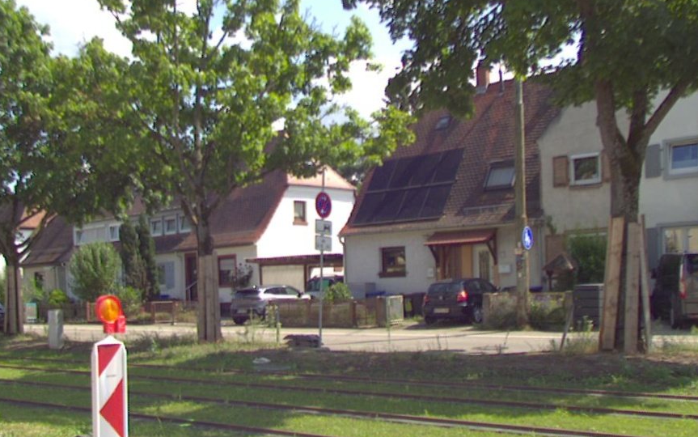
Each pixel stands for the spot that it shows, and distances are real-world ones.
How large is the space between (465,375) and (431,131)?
23.6 meters

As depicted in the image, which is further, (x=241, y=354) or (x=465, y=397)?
(x=241, y=354)

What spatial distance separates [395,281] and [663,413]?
911 inches

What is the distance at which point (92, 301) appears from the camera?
40.7 metres

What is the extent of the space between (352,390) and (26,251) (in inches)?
724

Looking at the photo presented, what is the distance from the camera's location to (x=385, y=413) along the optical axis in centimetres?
1001

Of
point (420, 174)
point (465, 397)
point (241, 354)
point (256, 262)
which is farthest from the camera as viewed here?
point (256, 262)

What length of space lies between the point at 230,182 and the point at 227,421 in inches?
578

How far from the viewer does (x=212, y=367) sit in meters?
16.4

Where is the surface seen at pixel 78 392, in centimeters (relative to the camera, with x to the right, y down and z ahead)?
(-441, 274, 1255)

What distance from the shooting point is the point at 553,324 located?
22908 mm

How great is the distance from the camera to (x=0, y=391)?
13.2 metres

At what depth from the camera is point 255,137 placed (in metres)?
18.6

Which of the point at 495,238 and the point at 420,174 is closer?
the point at 495,238

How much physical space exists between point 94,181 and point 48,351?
6.67 metres

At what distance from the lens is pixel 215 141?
2158 cm

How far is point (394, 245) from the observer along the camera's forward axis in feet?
108

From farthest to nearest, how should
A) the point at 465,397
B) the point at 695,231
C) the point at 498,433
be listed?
the point at 695,231, the point at 465,397, the point at 498,433

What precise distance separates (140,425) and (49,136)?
64.1 ft

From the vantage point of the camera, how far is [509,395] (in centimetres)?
1151

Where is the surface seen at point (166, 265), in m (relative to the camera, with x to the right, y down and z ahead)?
(-9.72, 2.43, 42.07)

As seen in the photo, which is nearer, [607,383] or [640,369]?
[607,383]

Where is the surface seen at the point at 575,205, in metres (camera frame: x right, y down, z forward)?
(7.65, -0.34, 28.86)
